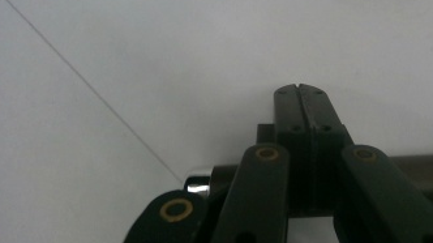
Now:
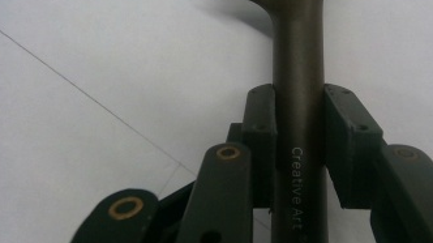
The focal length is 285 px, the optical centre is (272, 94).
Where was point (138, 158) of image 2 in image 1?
out of view
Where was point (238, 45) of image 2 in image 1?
hidden
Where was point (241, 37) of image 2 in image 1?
hidden
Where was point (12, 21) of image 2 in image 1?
[130, 105]
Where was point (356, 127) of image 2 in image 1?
on the gripper
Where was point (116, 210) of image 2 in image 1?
on the gripper
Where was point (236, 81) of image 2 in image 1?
hidden
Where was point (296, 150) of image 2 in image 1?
moved
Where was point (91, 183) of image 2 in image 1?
out of view
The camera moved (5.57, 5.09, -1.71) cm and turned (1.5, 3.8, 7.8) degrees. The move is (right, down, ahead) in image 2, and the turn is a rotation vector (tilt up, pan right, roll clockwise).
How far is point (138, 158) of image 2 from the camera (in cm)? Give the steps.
In image 1: out of view, so can't triangulate
Depth by eye ≈ 12.0 cm
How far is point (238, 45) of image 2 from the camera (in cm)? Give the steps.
In image 1: hidden, so can't triangulate
Depth by eye ≈ 12.6 cm
